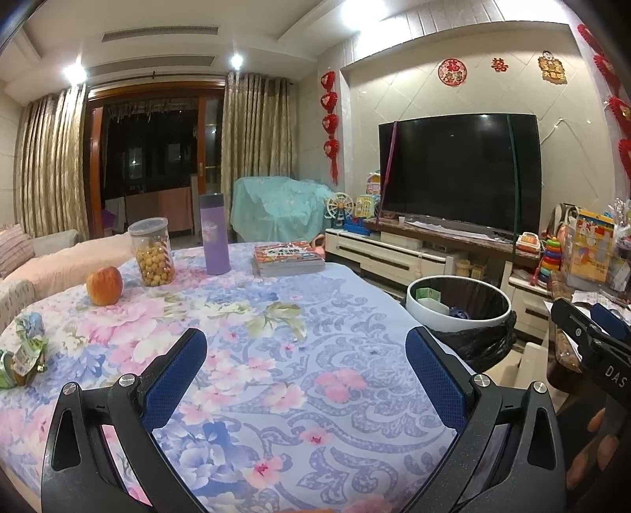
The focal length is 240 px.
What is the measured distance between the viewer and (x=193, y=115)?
282.1 centimetres

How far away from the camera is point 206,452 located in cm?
14.7

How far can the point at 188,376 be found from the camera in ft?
0.28

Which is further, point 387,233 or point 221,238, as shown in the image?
point 387,233

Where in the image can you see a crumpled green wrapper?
[22,355]

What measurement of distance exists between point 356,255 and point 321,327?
5.215 feet

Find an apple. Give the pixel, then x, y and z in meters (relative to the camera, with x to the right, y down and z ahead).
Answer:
[105,285], at (-0.410, 0.052, 0.378)

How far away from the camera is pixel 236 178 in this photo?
2647 millimetres

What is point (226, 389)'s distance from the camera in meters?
0.23

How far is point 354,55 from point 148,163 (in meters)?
3.00

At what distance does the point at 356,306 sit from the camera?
400 mm

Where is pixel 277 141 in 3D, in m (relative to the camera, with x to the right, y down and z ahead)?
(-0.322, -1.498, 2.805)

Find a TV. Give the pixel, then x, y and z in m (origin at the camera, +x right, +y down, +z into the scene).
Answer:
(460, 174), at (0.959, -0.527, 1.199)

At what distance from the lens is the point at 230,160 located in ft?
8.33

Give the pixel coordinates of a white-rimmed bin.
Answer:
[460, 306]

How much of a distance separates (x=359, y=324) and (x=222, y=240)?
1.253 ft

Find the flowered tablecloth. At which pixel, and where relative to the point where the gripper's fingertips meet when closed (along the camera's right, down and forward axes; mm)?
[276, 355], offset (-33, 85, 158)

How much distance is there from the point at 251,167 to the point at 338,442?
292.1 cm

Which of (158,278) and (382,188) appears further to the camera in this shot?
(382,188)

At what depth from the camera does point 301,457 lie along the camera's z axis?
0.496 feet

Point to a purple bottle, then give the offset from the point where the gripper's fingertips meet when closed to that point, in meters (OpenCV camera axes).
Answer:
(215, 233), offset (-0.209, -0.099, 0.421)

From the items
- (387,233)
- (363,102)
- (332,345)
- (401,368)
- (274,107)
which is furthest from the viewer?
(274,107)

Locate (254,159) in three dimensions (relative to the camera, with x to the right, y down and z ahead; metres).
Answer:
(-0.585, -1.212, 2.707)
